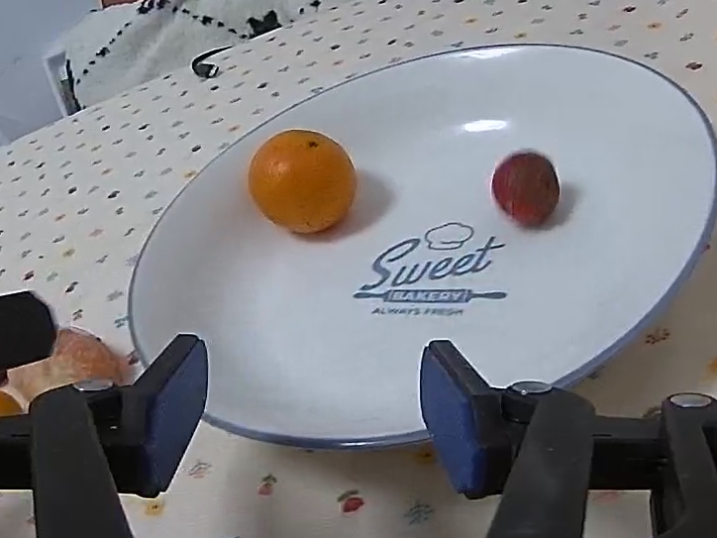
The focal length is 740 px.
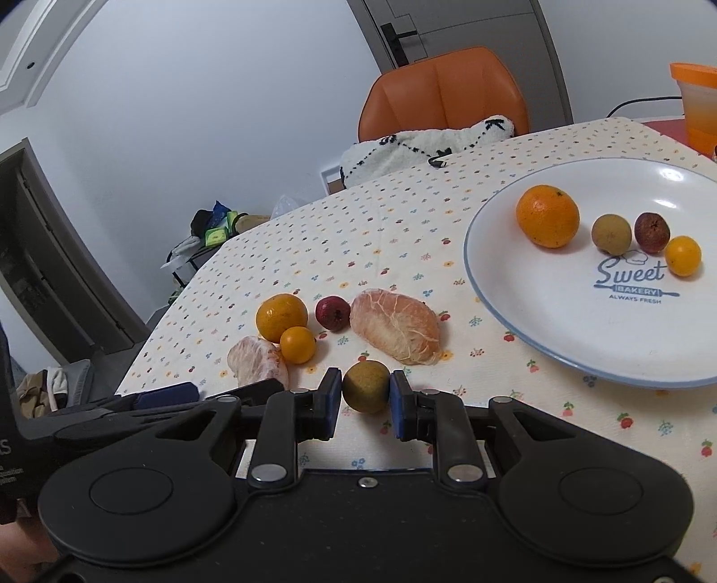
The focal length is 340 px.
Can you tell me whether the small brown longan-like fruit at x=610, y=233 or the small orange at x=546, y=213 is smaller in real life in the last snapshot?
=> small brown longan-like fruit
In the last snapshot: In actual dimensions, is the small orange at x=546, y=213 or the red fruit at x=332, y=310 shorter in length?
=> red fruit
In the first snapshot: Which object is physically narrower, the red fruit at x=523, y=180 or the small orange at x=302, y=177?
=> red fruit
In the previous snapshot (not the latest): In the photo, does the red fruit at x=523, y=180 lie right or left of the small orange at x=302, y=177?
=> right
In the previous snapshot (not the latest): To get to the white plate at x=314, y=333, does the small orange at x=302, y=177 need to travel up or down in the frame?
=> down
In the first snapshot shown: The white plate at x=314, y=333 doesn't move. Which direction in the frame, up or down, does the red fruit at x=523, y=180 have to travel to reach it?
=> down
